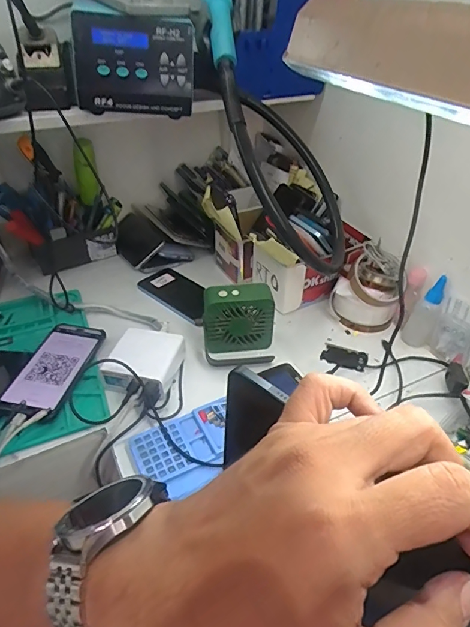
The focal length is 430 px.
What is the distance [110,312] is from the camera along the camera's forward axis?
2.261ft

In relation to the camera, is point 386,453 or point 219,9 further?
point 219,9

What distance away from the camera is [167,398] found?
21.74 inches

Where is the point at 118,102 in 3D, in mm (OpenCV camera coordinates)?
(-151, -276, 561)

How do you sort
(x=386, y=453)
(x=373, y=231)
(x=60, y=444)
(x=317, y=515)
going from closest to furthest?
(x=317, y=515)
(x=386, y=453)
(x=60, y=444)
(x=373, y=231)

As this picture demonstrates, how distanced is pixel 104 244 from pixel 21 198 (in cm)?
16.4

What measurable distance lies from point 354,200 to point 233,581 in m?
0.709

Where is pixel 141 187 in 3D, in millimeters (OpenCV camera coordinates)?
(-187, -252, 859)

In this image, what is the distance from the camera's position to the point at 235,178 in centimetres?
84.4

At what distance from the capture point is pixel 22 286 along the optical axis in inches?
27.32

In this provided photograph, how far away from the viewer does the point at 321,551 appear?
13.1cm

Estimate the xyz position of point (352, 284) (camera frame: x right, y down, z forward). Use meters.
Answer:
(0.180, -0.044, 0.647)

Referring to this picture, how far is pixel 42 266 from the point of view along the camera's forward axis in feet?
2.685

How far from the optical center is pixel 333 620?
13.1 centimetres

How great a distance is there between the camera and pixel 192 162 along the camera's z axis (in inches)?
34.13

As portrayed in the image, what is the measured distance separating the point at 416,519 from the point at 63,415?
1.563 feet

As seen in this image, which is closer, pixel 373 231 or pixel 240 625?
pixel 240 625

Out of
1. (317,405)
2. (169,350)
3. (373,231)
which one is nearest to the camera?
(317,405)

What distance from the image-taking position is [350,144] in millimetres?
732

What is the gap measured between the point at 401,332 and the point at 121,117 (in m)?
0.513

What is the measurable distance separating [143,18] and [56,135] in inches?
7.78

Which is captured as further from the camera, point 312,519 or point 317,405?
point 317,405

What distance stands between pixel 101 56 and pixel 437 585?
604 millimetres
